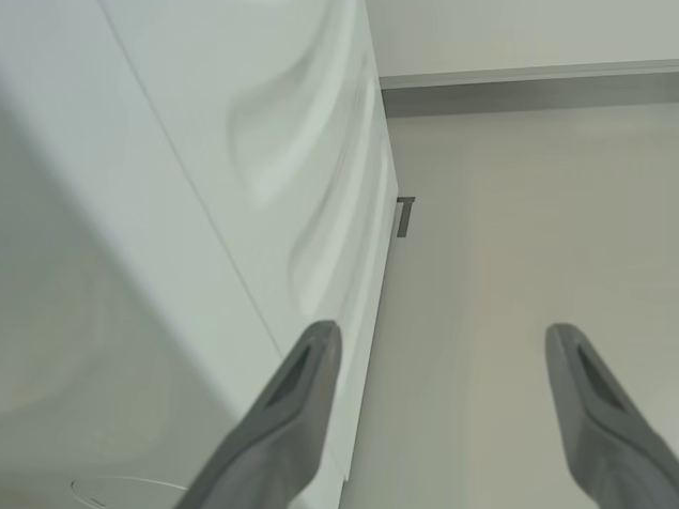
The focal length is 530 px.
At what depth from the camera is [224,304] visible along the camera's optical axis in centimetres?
24.7

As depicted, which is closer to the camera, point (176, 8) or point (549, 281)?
point (176, 8)

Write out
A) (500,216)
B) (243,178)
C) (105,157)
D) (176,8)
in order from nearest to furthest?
(105,157) < (176,8) < (243,178) < (500,216)

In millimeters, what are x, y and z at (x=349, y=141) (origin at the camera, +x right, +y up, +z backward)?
(8, 98, -487)

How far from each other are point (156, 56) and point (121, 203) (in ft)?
0.203

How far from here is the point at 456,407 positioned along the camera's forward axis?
473mm

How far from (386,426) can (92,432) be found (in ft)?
0.852

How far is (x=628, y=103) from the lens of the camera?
33.65 inches

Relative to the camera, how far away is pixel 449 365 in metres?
0.513

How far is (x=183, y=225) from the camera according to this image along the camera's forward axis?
0.221 metres

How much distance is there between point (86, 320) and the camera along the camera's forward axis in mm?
220

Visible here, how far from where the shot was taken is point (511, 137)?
0.841 m

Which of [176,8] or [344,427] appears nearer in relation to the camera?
[176,8]

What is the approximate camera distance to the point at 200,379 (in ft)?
0.789

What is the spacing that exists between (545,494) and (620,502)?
383 mm

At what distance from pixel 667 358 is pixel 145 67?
1.590ft

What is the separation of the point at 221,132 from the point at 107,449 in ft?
0.628

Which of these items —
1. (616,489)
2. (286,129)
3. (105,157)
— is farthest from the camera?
(286,129)

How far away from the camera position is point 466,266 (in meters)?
0.623

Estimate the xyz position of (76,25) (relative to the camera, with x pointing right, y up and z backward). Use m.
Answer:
(-0.076, 0.066, -0.175)

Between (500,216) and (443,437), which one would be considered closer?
(443,437)

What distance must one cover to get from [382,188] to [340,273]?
23.2cm

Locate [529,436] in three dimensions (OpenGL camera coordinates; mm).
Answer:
(165, -160, -431)
